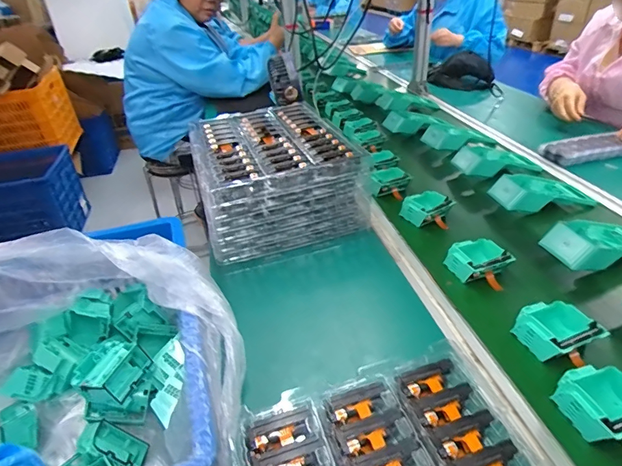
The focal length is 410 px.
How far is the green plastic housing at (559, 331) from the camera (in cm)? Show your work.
Endpoints: (510, 330), (609, 334)
Real span ≈ 12.4 cm
Span in the image = sqrt((609 - 510)^2 + (334 - 330)^2) = 99 px
Distance = focal length * real span / span in the image = 410 * 12.4 / 99 = 51.4 cm
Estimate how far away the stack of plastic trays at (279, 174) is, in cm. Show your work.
Endpoints: (200, 195), (369, 162)
Real span ≈ 34.5 cm
Span in the image = sqrt((369 - 200)^2 + (195 - 162)^2) = 172 px
Distance = focal length * real span / span in the image = 410 * 34.5 / 172 = 82.2 cm
